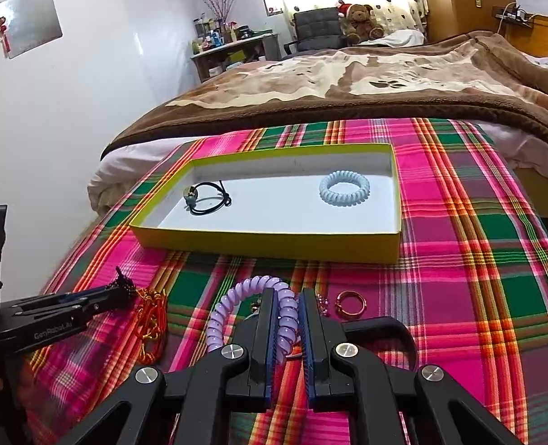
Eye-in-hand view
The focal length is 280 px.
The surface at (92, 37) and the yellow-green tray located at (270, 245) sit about 191.0 centimeters from each other.
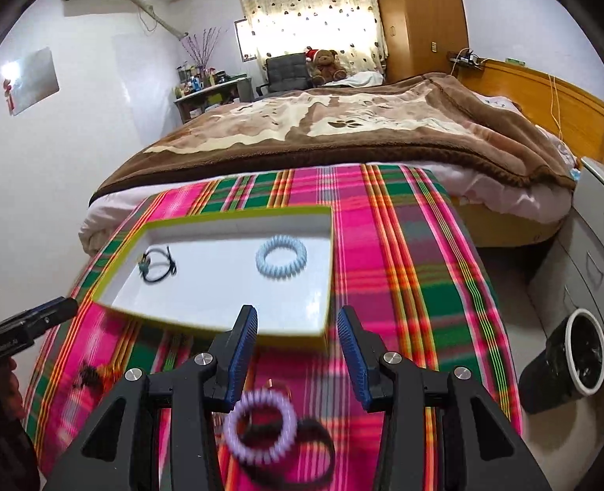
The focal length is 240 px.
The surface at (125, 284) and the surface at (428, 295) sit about 35.7 centimeters from each other.
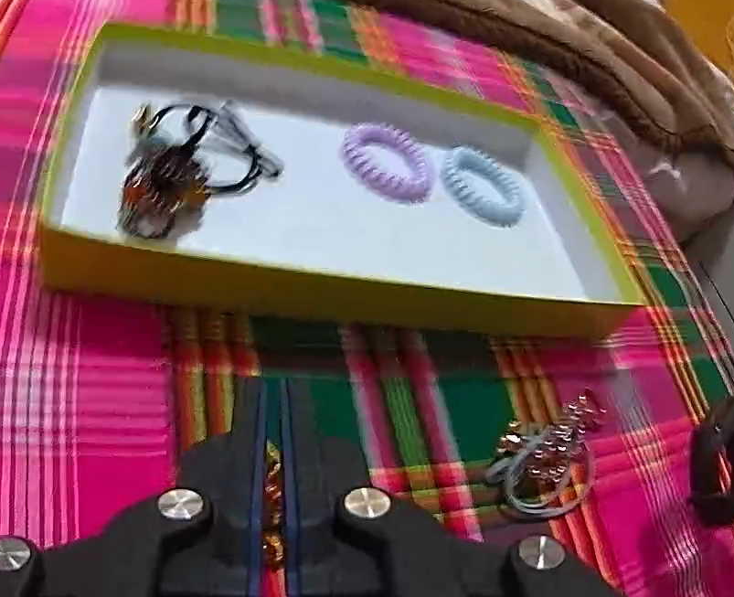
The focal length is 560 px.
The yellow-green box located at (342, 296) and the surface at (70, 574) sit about 15.1 centimeters from each other.
